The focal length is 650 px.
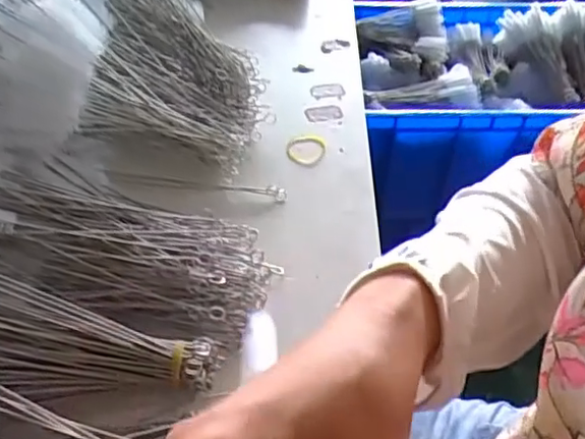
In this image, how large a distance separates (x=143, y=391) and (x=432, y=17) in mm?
1078

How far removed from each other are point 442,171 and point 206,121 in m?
0.65

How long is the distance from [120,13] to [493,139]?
739mm

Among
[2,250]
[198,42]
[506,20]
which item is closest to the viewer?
[2,250]

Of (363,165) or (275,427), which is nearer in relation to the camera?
(275,427)

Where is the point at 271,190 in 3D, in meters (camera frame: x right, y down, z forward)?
(-0.018, -0.024, 0.551)

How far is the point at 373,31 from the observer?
1.26 m

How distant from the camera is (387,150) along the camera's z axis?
1.08 m

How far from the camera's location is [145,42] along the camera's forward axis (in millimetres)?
528

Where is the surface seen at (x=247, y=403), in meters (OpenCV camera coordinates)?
(-0.013, 0.055, 0.193)

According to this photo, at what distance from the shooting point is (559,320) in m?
0.25

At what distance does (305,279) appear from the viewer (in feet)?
1.61

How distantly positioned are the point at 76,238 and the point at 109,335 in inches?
2.80

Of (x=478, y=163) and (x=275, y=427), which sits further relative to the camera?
(x=478, y=163)

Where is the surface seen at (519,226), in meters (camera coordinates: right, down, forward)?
(0.111, 0.003, 0.311)

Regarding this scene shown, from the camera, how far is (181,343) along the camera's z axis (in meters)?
0.40

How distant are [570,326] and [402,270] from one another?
2.72 inches

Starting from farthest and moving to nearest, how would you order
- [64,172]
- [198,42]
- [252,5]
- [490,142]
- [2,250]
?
1. [490,142]
2. [252,5]
3. [198,42]
4. [64,172]
5. [2,250]

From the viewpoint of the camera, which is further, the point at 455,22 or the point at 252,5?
the point at 455,22

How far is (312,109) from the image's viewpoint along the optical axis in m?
0.65

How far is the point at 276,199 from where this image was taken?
55.1cm

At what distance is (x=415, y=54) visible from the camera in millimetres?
1210
